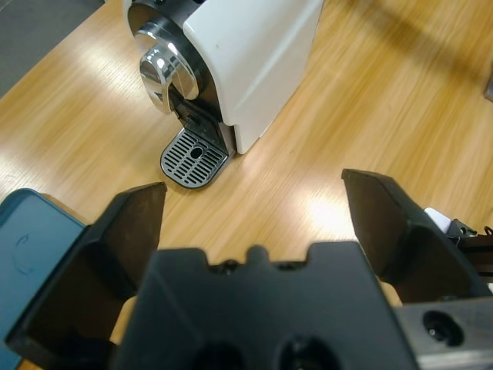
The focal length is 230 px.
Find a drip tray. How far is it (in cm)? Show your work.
Pixel: (190, 161)
Edges: (167, 146), (213, 176)
Apparent span = √((213 − 167)² + (176 − 146)²) = 55 px
True span ≈ 8.3 cm
Depth = focal length × true span ÷ apparent span = 230 × 8.3 ÷ 55 = 34.7 cm
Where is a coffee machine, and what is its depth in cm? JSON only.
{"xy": [223, 62], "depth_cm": 18.2}
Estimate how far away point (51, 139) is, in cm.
36.7
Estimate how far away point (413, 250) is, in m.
0.076
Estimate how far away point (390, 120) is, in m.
0.383
